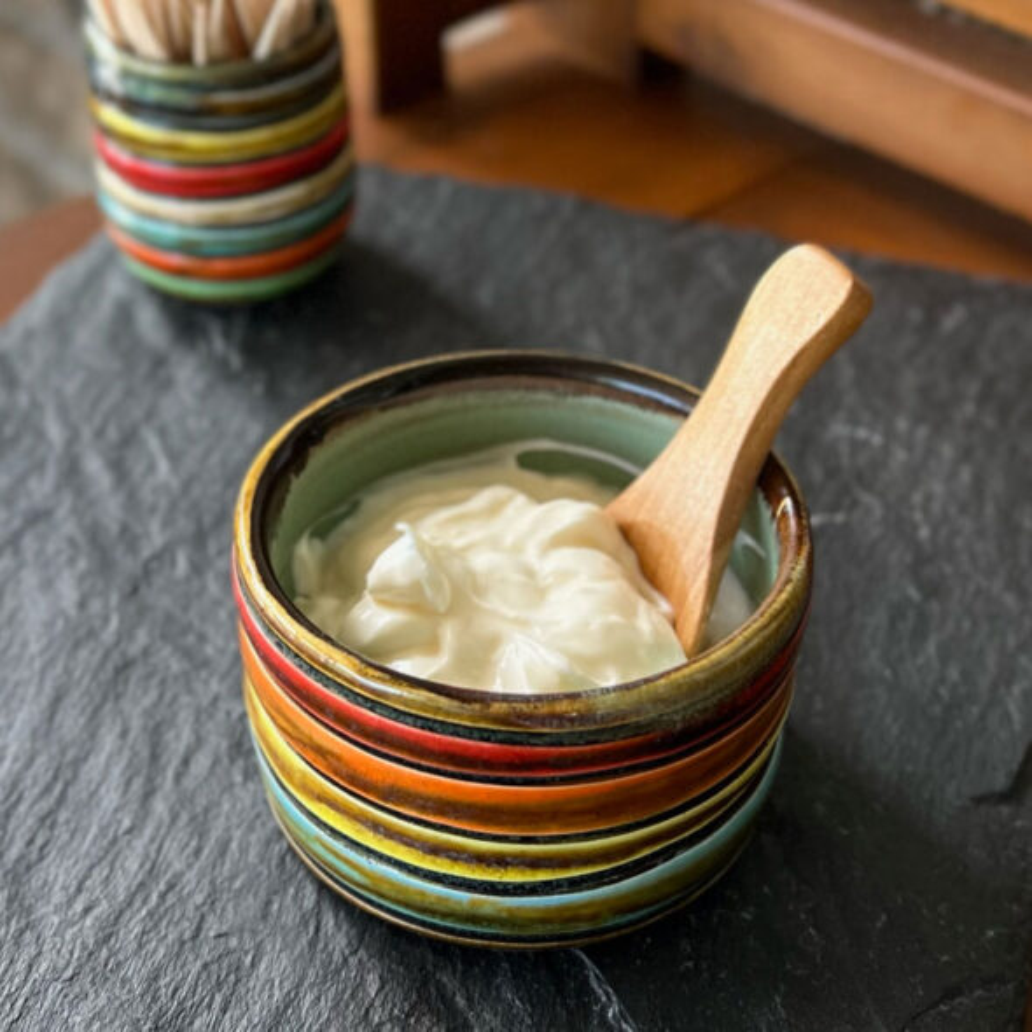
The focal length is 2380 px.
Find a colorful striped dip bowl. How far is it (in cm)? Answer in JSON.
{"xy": [495, 756], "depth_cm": 32.4}
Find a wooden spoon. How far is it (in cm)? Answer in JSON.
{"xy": [737, 432], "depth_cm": 36.7}
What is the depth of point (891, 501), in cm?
46.0
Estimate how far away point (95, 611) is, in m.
0.430
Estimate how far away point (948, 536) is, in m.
0.451
